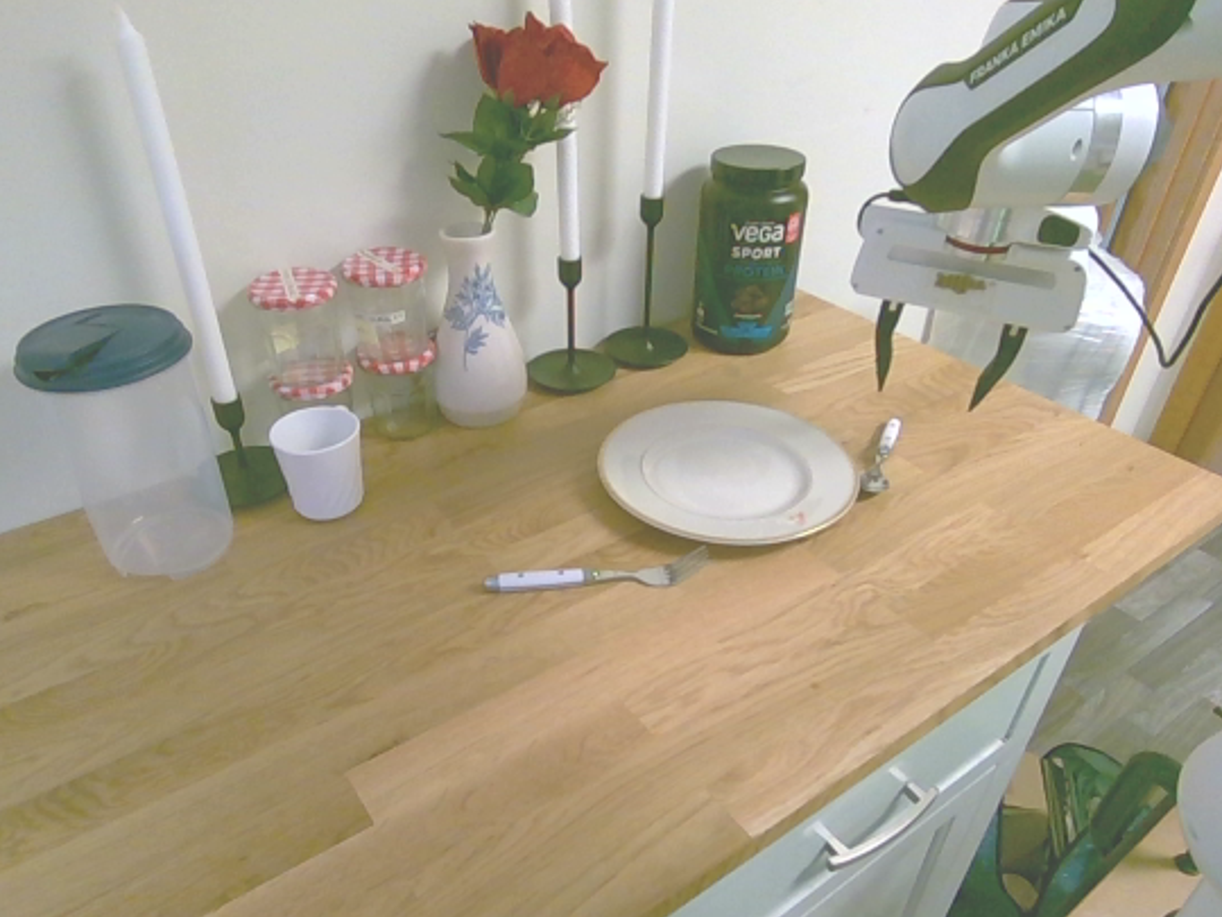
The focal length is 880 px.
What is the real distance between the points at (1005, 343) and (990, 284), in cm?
6.1
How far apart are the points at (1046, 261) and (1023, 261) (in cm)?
1.8
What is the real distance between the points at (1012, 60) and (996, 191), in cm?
10.6
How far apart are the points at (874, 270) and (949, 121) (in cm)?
23.3
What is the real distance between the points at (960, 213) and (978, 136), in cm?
18.1
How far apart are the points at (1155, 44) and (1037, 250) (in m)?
0.300
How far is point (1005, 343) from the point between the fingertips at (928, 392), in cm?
8.9
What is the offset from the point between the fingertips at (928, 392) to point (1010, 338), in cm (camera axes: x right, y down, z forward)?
4.2, -3.8, -7.5
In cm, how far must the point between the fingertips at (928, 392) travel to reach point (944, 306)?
10.0
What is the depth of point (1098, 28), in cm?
46.9
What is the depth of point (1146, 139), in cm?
59.6
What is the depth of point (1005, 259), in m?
0.758
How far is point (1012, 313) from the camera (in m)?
0.780
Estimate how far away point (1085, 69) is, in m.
0.481
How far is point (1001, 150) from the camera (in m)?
0.583
